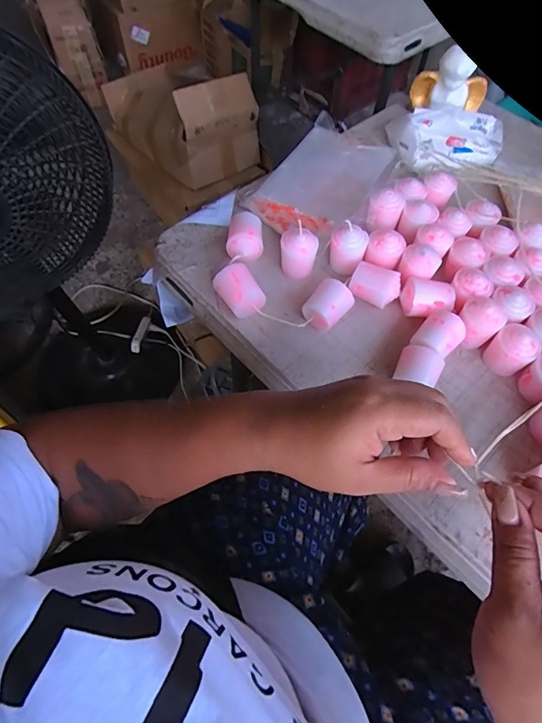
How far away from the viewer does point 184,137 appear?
116.6cm

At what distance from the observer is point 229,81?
44.00 inches

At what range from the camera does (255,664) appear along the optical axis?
22.8 cm

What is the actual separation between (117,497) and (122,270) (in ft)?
4.181

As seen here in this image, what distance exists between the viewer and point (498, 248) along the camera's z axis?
417 millimetres

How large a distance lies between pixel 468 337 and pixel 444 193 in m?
0.195

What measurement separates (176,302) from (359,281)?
0.758 feet

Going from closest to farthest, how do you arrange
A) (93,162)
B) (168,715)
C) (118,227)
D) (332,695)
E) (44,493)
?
1. (168,715)
2. (44,493)
3. (332,695)
4. (93,162)
5. (118,227)

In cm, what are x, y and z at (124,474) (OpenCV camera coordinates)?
(-10.0, 7.6, 29.4)

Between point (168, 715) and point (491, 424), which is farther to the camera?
point (491, 424)

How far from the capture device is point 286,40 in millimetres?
1709

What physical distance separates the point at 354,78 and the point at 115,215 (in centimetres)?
117.6

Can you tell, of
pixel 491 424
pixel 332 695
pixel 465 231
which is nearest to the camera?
pixel 332 695

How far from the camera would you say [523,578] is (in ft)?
0.654

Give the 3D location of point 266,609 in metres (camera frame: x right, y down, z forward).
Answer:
(-0.003, 0.203, 0.356)

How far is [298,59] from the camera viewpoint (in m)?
1.806

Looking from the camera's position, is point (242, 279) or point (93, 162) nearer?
point (242, 279)

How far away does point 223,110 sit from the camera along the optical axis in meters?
1.159

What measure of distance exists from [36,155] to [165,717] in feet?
2.160

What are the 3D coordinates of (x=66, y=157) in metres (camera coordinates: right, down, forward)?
(-0.305, -0.308, 0.605)

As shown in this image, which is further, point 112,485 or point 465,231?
point 465,231

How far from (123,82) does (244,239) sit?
1.418 metres

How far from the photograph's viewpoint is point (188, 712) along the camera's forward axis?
0.169 metres
